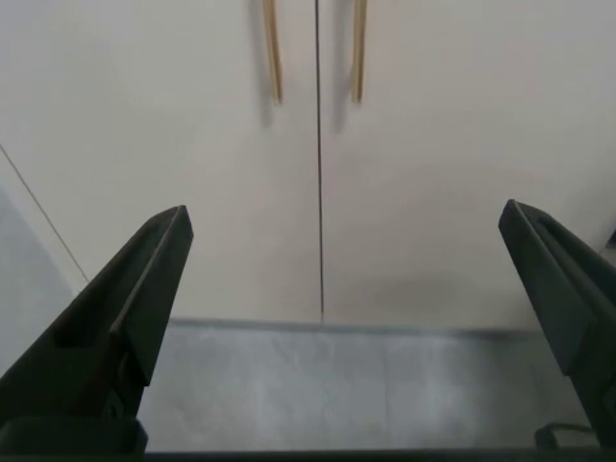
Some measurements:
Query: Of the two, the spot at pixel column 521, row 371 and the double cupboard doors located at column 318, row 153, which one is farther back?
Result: spot at pixel column 521, row 371
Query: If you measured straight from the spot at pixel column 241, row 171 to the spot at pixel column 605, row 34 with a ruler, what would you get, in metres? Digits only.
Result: 0.395
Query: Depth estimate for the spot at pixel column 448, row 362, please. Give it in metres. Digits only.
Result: 0.779
